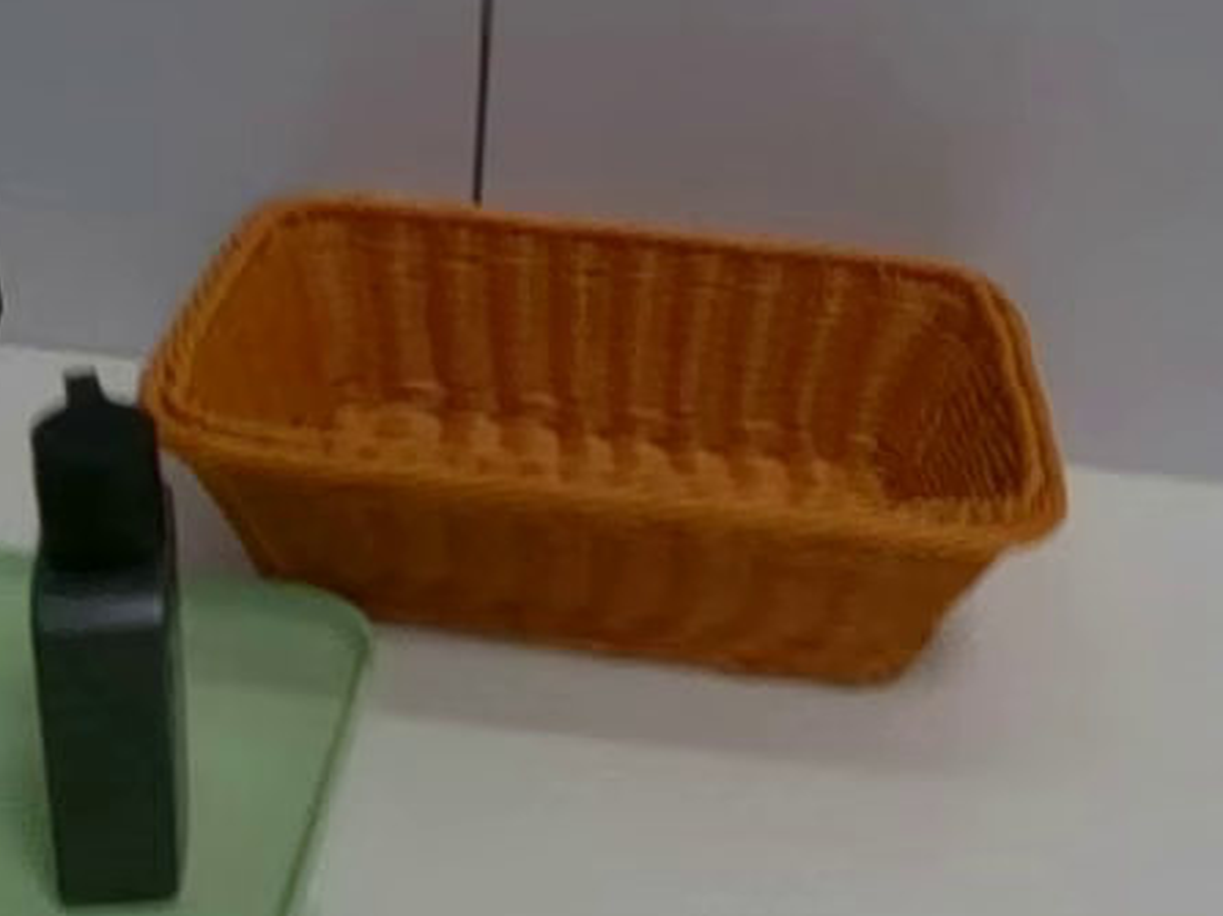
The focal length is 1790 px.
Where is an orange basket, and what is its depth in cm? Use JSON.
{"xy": [621, 440], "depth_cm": 69.9}
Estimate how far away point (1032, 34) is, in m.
0.643
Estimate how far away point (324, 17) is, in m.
0.675
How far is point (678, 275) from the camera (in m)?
0.678
